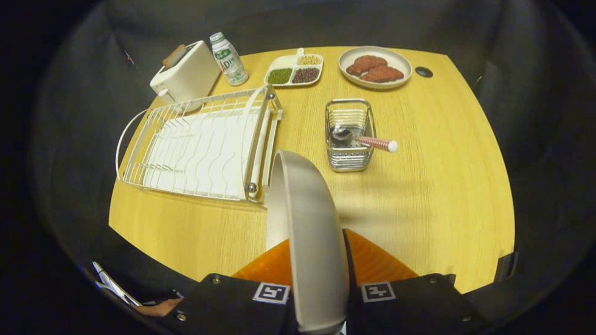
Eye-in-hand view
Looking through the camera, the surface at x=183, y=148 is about 45.4 centimeters away.
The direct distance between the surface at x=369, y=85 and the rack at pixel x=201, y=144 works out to 43.0 centimeters.
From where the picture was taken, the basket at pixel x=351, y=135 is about 34.1 centimeters away.
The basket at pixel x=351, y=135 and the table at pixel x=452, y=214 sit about 24.7 centimeters from each other.
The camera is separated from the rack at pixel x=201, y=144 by 44.3 centimeters.
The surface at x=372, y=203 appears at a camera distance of 31.1 centimeters.
